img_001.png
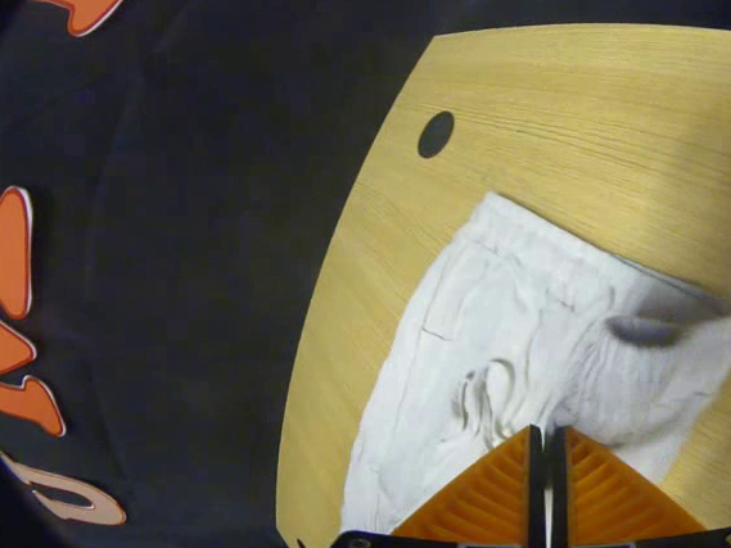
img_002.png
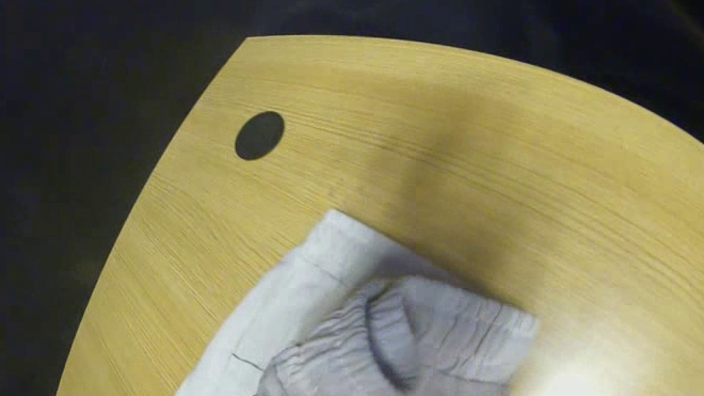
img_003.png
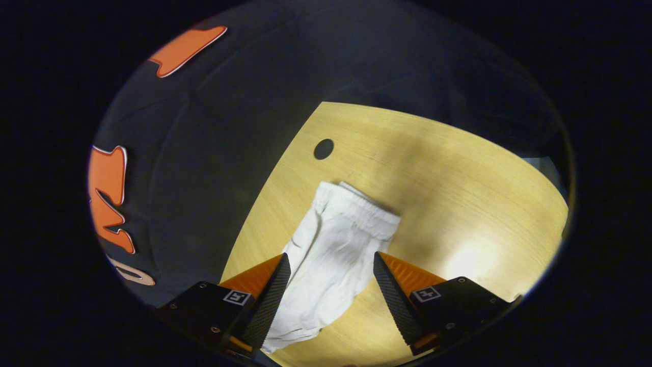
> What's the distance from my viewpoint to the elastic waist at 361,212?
249 millimeters
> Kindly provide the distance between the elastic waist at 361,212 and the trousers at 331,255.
95 millimeters
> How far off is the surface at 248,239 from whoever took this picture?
441 millimeters
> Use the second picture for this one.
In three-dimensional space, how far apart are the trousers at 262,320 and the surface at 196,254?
112 millimeters
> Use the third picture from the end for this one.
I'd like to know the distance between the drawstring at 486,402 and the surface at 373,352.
179 millimeters
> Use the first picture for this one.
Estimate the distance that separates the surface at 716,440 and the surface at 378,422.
291 millimeters
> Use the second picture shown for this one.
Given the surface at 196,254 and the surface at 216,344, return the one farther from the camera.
the surface at 196,254
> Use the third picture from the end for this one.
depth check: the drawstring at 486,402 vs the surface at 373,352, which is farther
the surface at 373,352
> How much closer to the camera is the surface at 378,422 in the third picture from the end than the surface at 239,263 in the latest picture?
72 millimeters
